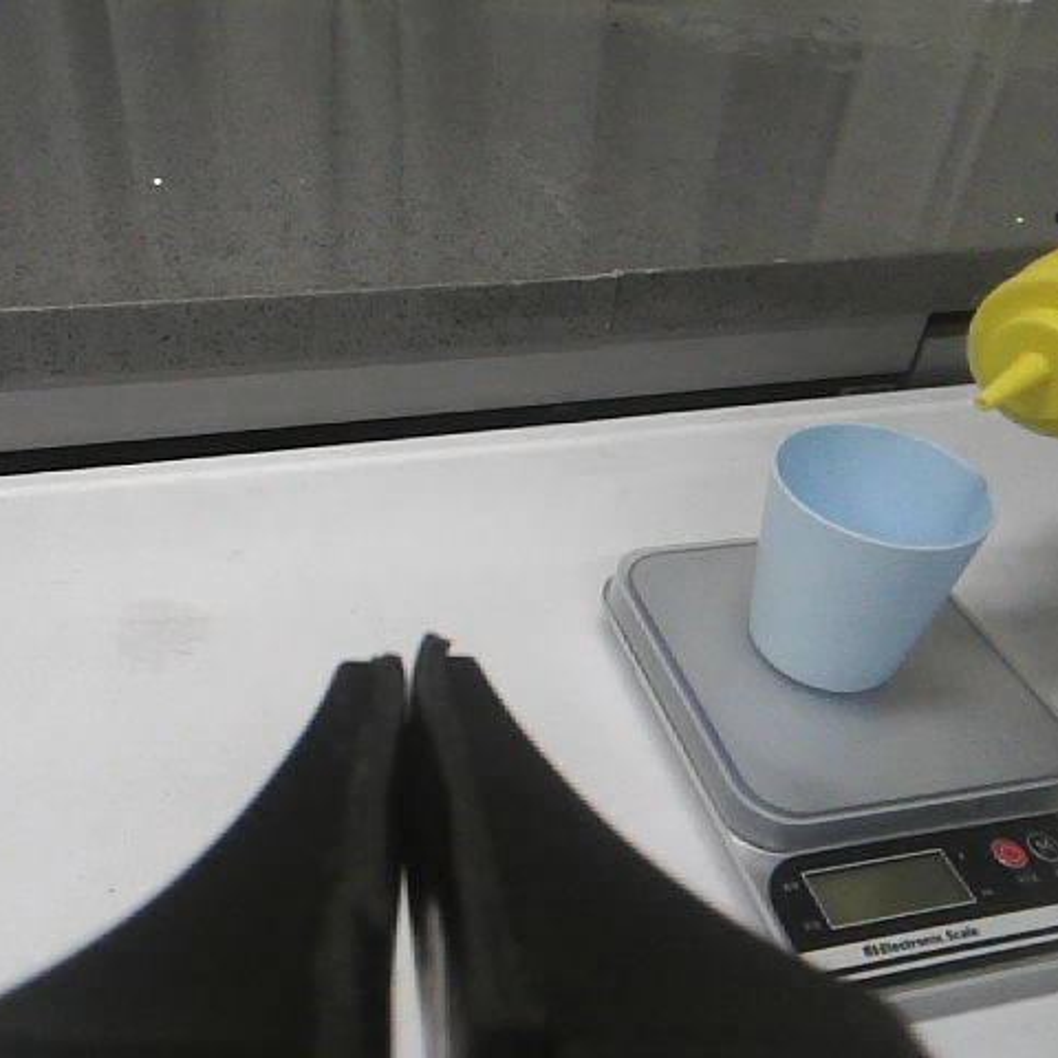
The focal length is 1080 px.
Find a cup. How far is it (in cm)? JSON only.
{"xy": [856, 589], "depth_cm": 37.8}
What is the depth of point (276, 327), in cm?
54.9
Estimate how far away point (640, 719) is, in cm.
45.2
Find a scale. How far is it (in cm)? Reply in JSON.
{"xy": [915, 832], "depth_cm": 38.8}
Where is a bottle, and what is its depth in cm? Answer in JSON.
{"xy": [1037, 342], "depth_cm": 40.4}
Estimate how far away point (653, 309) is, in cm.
59.3
